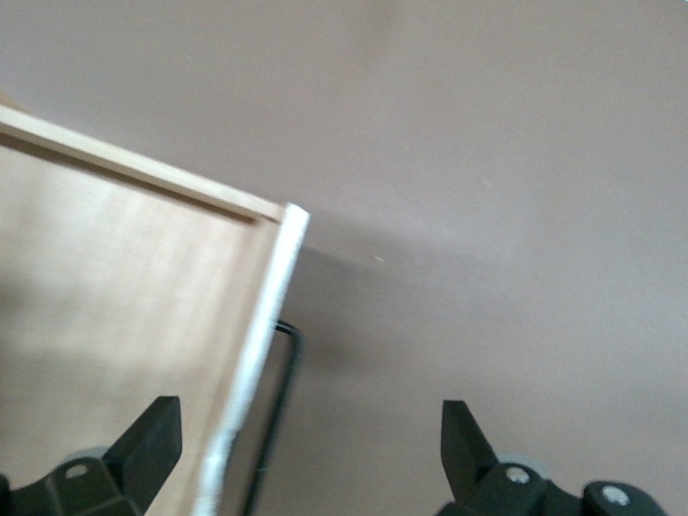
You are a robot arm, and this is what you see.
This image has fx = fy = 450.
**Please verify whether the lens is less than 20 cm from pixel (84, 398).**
Nope.

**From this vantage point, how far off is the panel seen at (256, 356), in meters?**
0.269 m.

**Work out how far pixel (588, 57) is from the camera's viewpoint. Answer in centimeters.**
53.9 cm.

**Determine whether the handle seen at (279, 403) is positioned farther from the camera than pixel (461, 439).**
Yep.

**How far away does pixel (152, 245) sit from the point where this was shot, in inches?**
10.7 in, roughly.

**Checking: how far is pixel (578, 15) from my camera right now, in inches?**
Approximately 21.1 in.

